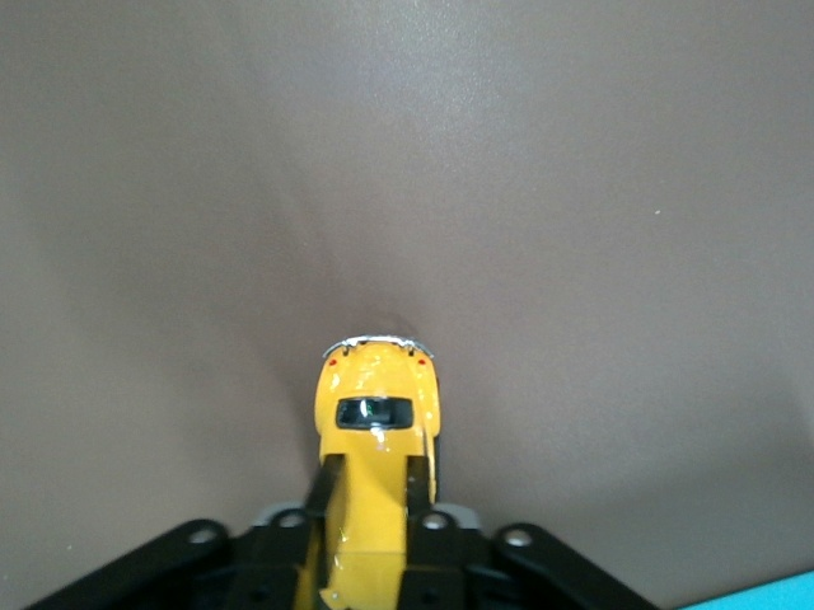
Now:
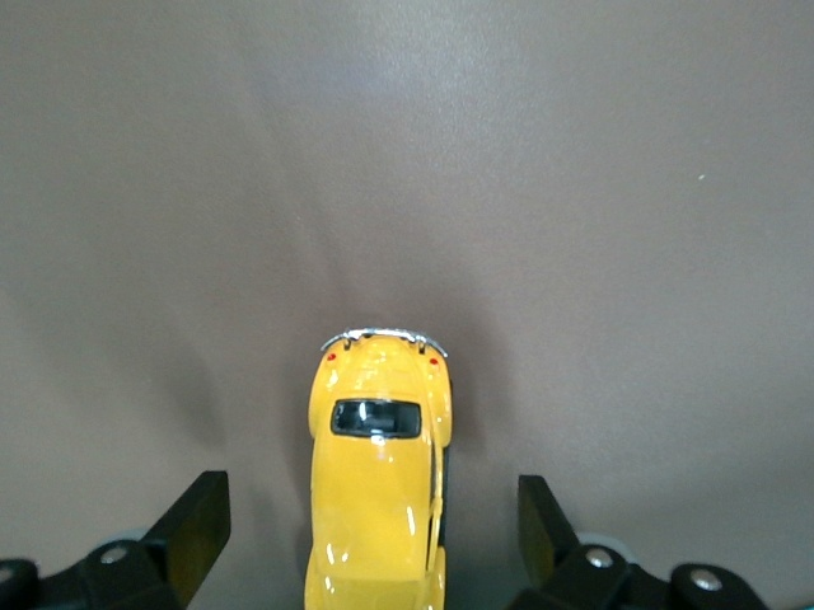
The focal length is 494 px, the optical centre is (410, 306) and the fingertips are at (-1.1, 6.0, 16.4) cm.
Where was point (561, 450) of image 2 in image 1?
[535, 449]
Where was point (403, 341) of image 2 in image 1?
[394, 345]
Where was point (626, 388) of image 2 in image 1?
[592, 395]
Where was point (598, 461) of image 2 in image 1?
[567, 460]
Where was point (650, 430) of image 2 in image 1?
[613, 432]
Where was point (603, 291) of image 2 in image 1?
[572, 310]
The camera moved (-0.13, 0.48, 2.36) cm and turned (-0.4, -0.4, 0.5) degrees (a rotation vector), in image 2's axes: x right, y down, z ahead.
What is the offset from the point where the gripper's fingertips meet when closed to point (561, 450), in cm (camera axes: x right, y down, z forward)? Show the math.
Same point in image 1: (535, 449)
Lens distortion: small
Corrected for the turn = (535, 449) rotated by (0.4, 0.4, -0.5) degrees = (540, 444)
Disparity in x = 540 − 561 = -21 px
Pixels from centre = 540 − 410 = 130 px
Depth = (focal length × move right − pixels from centre × move ahead) ÷ disparity = (494 × (-0.13) − 130 × 2.36) ÷ (-21) = (-64.22 − 306.8) ÷ (-21) = -371.02 ÷ (-21) = 17.7 cm
Right of the camera = (x − centre x) × depth ÷ focal length = (561 − 410) × 17.7 ÷ 494 = 5.4 cm
Down from the camera = (y − centre y) × depth ÷ focal length = (450 − 306) × 17.7 ÷ 494 = 5.2 cm
Offset = (right, down, depth) − fingertips = (5.4, 5.2, 17.7) − (-1.1, 6.0, 16.4) = (6.5, -0.8, 1.3) cm
If I closed now, would that point be between the fingertips? no
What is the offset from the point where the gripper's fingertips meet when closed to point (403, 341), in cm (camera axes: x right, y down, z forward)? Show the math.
Same point in image 1: (394, 345)
Lens distortion: small
Corrected for the turn = (394, 345) rotated by (0.4, 0.4, -0.5) degrees = (398, 342)
Disparity in x = 398 − 403 = -5 px, too small to triangulate
Estimated depth ≈ 14.6 cm
Right of the camera = (x − centre x) × depth ÷ focal length = (403 − 410) × 14.6 ÷ 494 = -0.2 cm
Down from the camera = (y − centre y) × depth ÷ focal length = (341 − 306) × 14.6 ÷ 494 = 1.0 cm
Offset = (right, down, depth) − fingertips = (-0.2, 1.0, 14.6) − (-1.1, 6.0, 16.4) = (0.9, -5.0, -1.8) cm
If I closed now, would that point be between the fingertips? no
